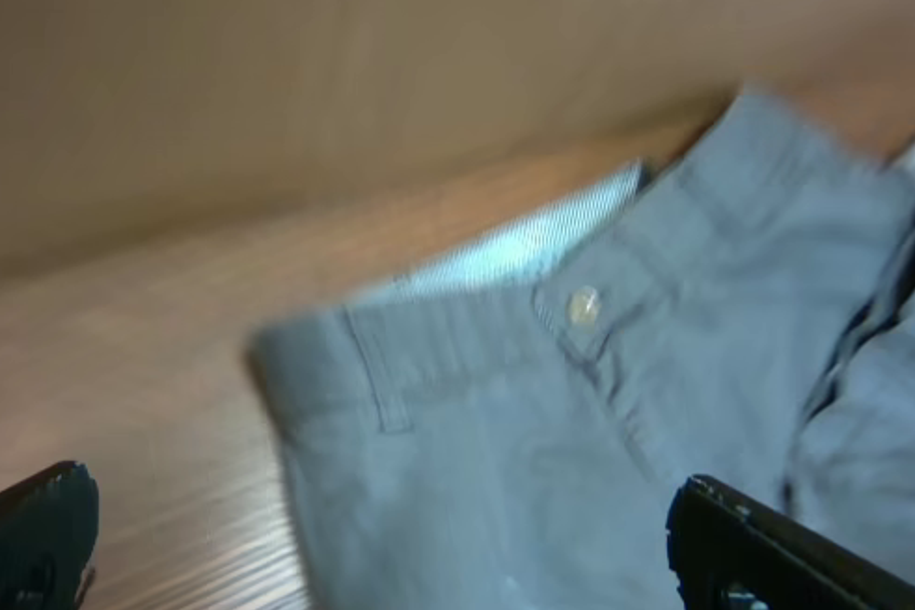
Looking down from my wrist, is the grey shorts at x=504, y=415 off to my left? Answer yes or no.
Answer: no
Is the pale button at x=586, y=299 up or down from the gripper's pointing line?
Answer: Down.
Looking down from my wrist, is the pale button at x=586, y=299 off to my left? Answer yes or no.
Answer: no
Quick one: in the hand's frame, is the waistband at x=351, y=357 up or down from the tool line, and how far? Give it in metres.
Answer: 0.07 metres down.
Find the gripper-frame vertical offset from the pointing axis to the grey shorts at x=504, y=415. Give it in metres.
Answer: 0.10 metres down.
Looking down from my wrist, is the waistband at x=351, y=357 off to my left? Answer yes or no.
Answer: yes
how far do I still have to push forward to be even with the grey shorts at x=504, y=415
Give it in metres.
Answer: Approx. 0.14 metres.
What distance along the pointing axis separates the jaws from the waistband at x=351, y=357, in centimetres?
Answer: 15 centimetres forward.
